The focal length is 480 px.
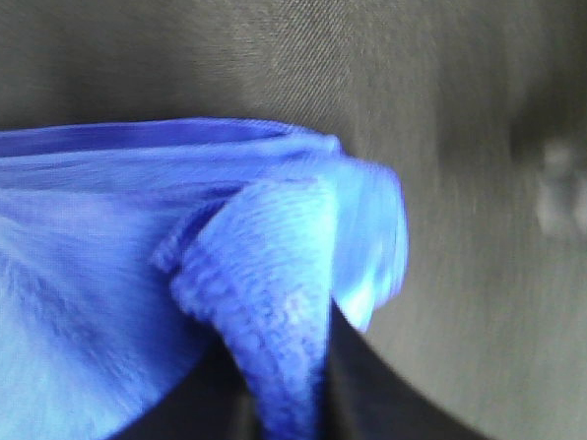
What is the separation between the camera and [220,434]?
0.065m

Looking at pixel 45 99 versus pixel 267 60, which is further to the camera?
pixel 267 60

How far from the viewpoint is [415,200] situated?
24.7 cm

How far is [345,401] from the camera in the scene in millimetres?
77

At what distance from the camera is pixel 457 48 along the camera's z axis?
25.2 centimetres

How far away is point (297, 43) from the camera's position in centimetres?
20.8

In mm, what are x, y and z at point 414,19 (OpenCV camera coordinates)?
(59, -99, 237)

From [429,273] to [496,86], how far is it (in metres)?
0.110

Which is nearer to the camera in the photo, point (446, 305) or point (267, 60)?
point (267, 60)

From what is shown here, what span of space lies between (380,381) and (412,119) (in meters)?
0.184

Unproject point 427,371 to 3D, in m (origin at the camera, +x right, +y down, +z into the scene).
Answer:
(0.071, 0.080, 0.263)

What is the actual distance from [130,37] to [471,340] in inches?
9.07

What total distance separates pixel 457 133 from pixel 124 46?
170 mm

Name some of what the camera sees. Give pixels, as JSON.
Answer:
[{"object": "towel", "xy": [90, 278]}]

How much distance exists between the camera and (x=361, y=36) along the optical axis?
223 millimetres

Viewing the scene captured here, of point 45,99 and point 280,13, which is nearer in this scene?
point 45,99

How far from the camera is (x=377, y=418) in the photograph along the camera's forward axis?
0.069 m

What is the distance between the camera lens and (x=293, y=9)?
0.206 m
